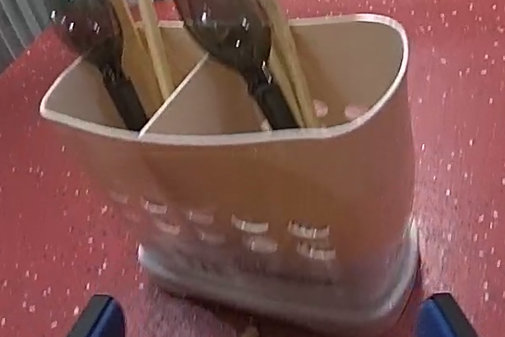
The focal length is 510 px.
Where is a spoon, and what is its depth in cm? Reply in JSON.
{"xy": [221, 11], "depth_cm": 21.4}
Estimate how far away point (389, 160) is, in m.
0.175
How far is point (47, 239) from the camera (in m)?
0.355
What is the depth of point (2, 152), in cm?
46.9
